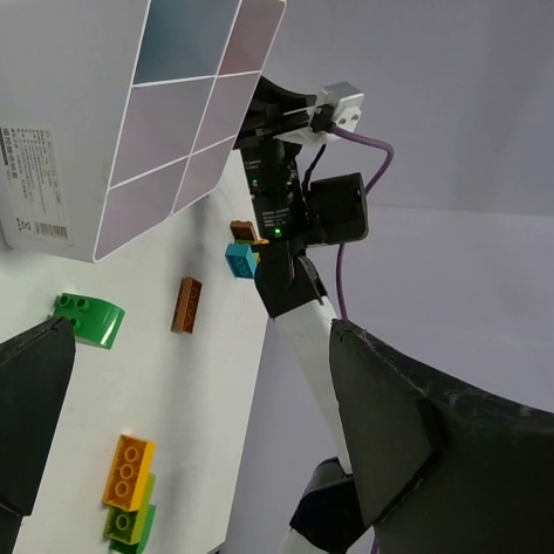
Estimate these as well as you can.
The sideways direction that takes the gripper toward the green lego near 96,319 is left.
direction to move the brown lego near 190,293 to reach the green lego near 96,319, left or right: left
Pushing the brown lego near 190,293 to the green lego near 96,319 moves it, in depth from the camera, closer
